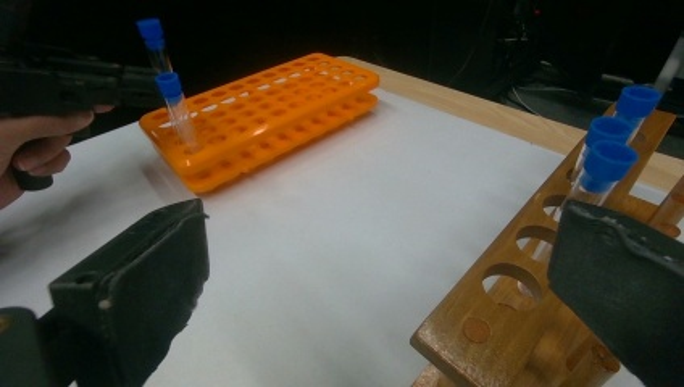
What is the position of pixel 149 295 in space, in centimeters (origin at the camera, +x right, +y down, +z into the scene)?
(-3.6, 1.9, 6.5)

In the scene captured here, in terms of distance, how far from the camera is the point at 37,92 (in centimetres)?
23.5

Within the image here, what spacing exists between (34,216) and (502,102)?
178.0 centimetres

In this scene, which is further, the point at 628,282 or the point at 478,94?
the point at 478,94

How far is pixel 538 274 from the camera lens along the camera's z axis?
0.14m

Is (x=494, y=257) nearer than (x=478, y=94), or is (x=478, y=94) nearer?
(x=494, y=257)

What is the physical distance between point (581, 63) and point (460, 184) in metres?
1.55

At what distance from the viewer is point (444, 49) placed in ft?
4.71

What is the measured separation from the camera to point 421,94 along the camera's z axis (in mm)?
506

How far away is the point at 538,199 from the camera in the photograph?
17.9 cm

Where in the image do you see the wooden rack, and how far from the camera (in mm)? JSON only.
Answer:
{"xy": [515, 291], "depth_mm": 217}

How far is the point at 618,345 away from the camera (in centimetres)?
6.9

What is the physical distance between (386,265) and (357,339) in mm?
61

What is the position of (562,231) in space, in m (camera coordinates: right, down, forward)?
(0.051, 0.009, 0.081)

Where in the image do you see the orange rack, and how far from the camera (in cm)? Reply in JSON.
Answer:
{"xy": [275, 104], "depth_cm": 36.6}

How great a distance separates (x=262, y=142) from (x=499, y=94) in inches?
63.55

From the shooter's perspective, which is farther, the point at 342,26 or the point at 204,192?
the point at 342,26

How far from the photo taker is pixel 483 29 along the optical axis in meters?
1.36

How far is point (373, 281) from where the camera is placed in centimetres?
24.9
